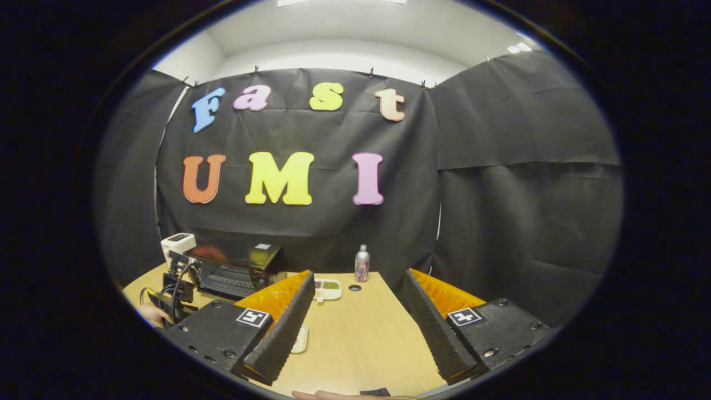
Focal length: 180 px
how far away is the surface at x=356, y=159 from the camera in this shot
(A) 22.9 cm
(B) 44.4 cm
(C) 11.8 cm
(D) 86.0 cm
(D) 86.0 cm
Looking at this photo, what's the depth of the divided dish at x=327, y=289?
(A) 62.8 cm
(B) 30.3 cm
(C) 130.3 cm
(A) 62.8 cm
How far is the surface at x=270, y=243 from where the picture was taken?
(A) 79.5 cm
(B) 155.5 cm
(A) 79.5 cm
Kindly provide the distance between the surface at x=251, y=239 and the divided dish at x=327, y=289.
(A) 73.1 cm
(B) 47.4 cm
(B) 47.4 cm
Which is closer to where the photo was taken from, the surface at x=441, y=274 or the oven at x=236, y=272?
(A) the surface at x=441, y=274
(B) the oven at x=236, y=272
(B) the oven at x=236, y=272
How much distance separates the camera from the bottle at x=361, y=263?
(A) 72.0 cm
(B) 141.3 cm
(A) 72.0 cm
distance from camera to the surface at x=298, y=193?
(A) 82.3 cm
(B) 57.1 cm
(A) 82.3 cm
